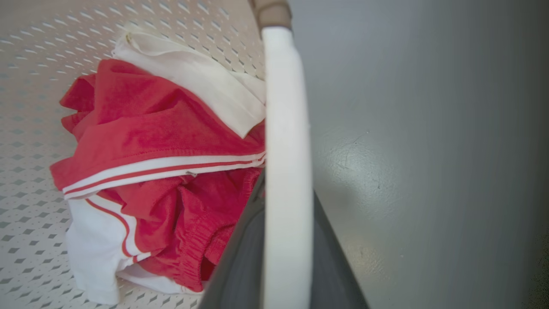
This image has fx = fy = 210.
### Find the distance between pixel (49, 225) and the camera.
18.2 centimetres

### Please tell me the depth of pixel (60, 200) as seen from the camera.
19.3 centimetres

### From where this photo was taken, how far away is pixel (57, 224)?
18.6 centimetres

